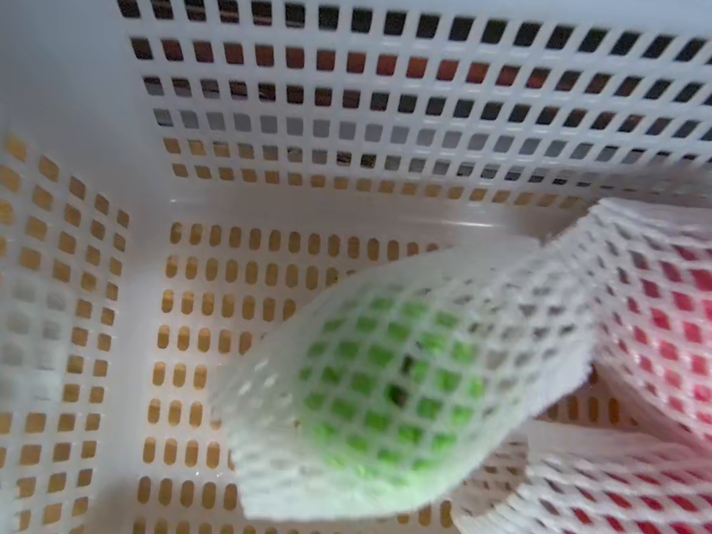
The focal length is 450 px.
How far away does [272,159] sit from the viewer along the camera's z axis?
19.4cm

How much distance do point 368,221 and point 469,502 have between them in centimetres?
12.0

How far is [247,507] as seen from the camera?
0.139 meters

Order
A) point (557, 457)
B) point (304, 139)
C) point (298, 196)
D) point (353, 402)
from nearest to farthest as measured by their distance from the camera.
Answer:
1. point (353, 402)
2. point (557, 457)
3. point (304, 139)
4. point (298, 196)

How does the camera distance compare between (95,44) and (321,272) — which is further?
(321,272)

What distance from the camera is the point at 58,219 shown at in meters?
0.160

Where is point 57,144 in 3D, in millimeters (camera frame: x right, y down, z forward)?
(-107, -41, 156)

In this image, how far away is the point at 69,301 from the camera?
0.543ft

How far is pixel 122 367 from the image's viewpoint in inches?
7.38

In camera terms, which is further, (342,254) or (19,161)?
(342,254)

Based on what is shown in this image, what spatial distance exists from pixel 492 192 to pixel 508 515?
0.406 ft

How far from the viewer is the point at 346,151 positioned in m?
0.191

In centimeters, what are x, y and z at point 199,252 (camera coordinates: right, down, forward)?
(-7.3, -0.6, 20.6)

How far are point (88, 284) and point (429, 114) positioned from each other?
14.9 centimetres

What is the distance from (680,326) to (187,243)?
0.636 ft

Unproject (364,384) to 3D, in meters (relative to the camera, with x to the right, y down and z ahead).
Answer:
(0.002, 0.034, 0.137)

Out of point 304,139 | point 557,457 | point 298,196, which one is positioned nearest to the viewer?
point 557,457

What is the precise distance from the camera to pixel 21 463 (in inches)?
5.64

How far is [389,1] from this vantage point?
0.139 metres

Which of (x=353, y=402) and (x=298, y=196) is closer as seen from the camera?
(x=353, y=402)

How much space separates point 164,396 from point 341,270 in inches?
3.81

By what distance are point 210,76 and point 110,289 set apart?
9.5 cm

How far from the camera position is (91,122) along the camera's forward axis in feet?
0.535
